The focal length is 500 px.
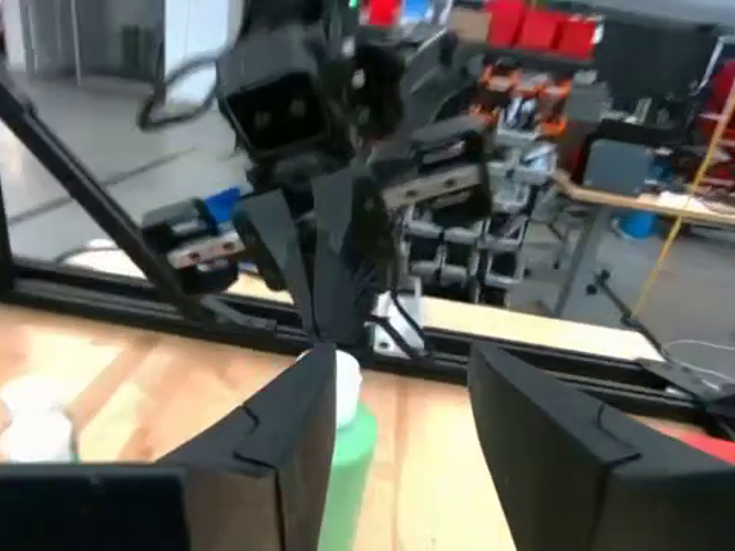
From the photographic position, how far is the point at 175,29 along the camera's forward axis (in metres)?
4.61

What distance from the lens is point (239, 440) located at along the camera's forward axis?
63mm

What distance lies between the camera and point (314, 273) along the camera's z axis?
0.21 metres

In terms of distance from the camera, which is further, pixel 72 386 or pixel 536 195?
pixel 536 195

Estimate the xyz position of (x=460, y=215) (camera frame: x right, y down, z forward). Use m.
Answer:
(0.050, -0.033, 0.272)

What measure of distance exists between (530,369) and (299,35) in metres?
0.19

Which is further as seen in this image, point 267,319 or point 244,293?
point 244,293

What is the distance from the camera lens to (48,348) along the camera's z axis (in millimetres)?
436

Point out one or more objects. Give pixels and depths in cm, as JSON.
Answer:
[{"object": "green bottle", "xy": [348, 436], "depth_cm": 20.1}]

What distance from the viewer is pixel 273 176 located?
248 millimetres

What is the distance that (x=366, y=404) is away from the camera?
439mm

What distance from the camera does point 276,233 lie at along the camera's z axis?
23.0 cm

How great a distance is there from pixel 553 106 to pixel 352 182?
1942mm

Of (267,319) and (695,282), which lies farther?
(695,282)

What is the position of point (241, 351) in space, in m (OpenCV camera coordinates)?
(-0.124, 0.074, 0.480)

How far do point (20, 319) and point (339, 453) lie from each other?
0.43 m

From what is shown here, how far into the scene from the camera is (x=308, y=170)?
248 millimetres

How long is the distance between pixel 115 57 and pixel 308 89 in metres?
5.55
